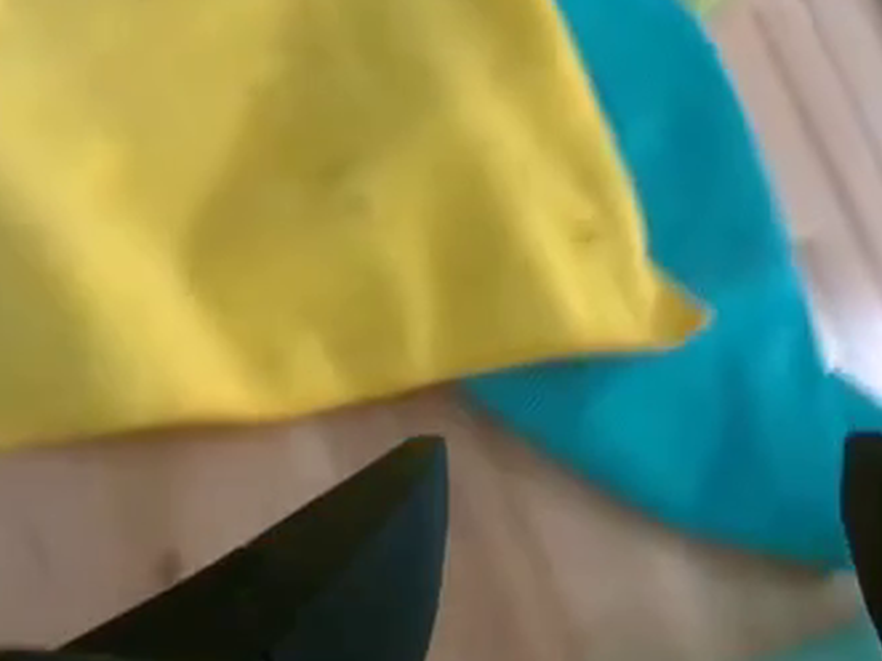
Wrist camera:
Operator: Which way should you move, and how far in each direction, so you point directly at the yellow towel at (163,161)? In centimetres, please. Return JSON. Count left and down as positive.
Robot: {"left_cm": 12.0, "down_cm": -1.5}
Operator: Do you need to move left to be aligned with the teal cloth at (702,427)? Return JSON.
Robot: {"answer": false}
Operator: How far forward of the tool tip is the yellow towel at (163,161), along the tool axis? In centimetres, please. Return JSON.
Robot: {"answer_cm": 13.5}
Operator: What is the projected distance from the fingertips to the teal cloth at (702,427) along the approach direction? In centimetres, please. Return JSON.
Robot: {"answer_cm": 16.0}
